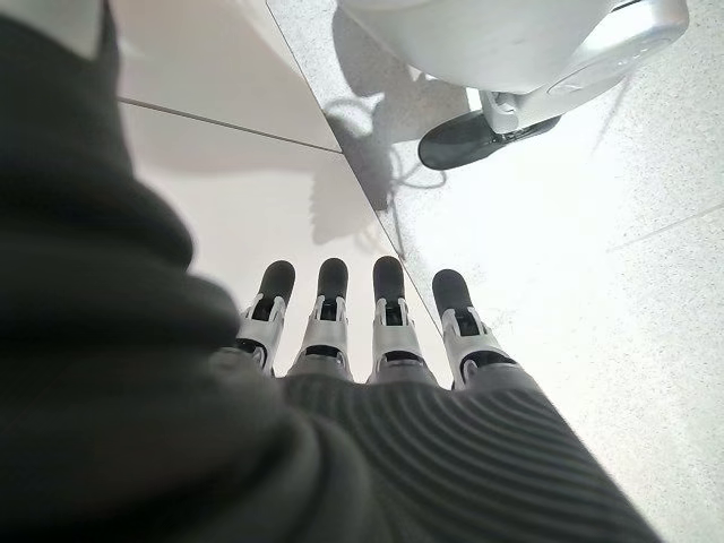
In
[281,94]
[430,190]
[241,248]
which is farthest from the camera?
[430,190]

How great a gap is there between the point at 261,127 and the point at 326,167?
0.118 metres

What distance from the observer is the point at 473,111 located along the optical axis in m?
0.466

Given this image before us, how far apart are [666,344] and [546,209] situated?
9.79 inches

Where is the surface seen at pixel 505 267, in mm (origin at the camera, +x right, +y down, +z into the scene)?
(258, -12, 504)

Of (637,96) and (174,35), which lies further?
(637,96)

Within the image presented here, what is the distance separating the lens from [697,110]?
406 mm

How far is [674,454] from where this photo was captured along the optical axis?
1.519 ft

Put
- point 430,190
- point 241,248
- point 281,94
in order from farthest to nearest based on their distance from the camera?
point 430,190
point 281,94
point 241,248

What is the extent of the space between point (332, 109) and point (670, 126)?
1.471ft

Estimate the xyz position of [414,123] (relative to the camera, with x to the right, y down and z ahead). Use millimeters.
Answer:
(120, -225, 497)

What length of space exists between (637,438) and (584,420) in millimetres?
72

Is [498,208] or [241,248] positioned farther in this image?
[498,208]

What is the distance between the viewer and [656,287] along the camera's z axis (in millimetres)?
459

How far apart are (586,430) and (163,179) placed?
63.1cm

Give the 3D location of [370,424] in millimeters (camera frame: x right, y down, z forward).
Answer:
(7, 28, 63)

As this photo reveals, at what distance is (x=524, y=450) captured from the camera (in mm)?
60

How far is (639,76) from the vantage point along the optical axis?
420 mm

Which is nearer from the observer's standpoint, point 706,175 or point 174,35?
point 174,35

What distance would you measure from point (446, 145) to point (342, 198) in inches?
7.72

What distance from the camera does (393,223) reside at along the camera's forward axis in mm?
525

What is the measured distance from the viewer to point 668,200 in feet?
1.441

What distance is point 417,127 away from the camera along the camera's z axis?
0.498 metres
